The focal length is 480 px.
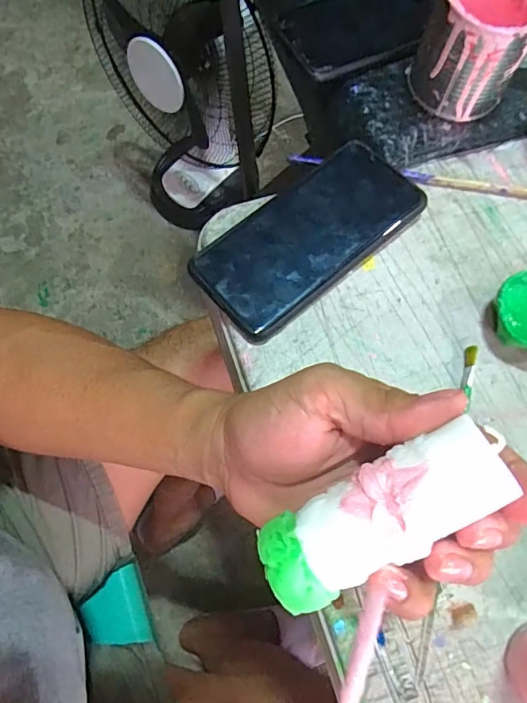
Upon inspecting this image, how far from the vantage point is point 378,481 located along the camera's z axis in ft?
0.633

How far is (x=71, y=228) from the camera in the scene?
4.033 ft

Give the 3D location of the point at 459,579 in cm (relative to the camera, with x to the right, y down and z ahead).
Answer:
(8.0, 9.3, 19.7)

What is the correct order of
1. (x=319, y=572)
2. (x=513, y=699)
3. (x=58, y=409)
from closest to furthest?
(x=319, y=572) < (x=513, y=699) < (x=58, y=409)

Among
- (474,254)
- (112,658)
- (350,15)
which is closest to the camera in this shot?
(474,254)

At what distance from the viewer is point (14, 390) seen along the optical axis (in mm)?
309

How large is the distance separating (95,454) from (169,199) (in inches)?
40.69

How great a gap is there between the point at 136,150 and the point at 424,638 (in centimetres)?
134.9

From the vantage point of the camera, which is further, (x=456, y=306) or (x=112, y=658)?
(x=112, y=658)

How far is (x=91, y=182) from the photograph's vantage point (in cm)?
128.2

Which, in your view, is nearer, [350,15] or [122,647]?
[350,15]

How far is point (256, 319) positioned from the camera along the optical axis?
0.998ft

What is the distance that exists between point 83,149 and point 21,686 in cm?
137.3

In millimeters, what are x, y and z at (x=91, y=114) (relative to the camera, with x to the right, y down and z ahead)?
(-501, -689, 1381)

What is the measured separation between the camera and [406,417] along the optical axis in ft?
0.660

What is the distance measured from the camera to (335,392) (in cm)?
21.2

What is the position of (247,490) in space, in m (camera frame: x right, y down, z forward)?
(-0.008, 0.071, 0.242)

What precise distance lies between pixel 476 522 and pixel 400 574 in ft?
0.125

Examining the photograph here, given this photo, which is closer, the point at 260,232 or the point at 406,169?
the point at 260,232

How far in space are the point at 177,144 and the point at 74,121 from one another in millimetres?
440

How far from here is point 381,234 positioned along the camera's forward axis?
0.331 meters

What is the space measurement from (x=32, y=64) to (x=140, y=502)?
1566 mm

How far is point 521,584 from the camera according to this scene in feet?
0.849
